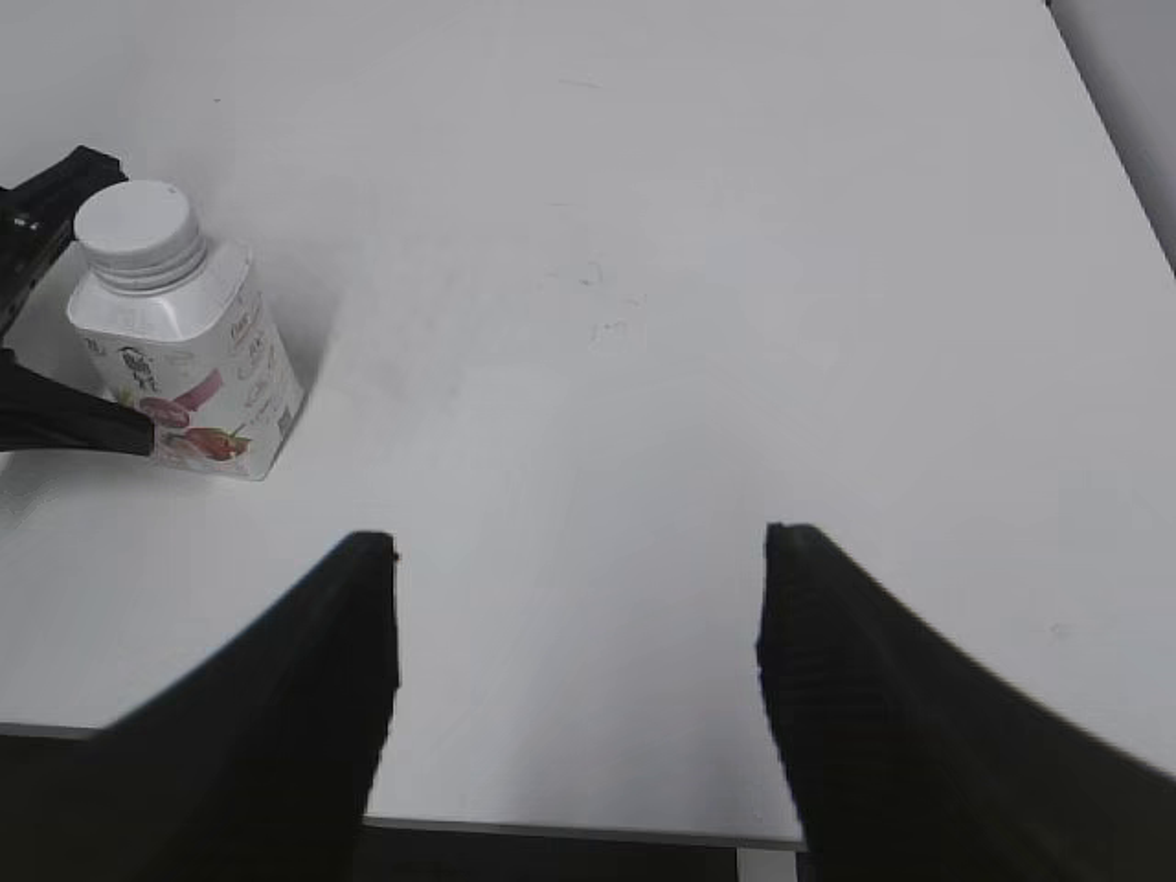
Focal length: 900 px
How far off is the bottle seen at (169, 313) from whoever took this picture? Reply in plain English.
From the lens, the bottle seen at (169, 313) is about 30.7 cm away.
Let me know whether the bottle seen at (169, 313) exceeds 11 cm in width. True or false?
False.
